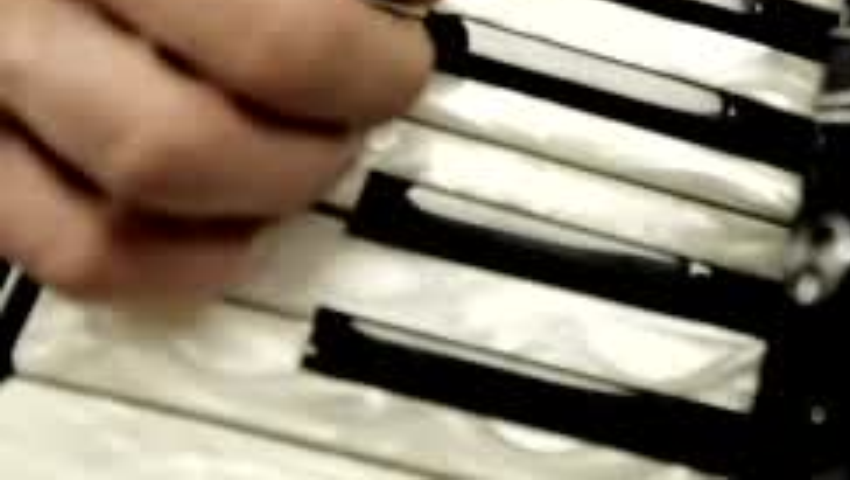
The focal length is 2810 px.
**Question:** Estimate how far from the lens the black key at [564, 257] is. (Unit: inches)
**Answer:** 21.5 inches

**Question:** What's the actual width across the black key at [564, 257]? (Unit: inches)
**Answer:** 0.4 inches

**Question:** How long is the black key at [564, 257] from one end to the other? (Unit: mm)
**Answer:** 85 millimetres

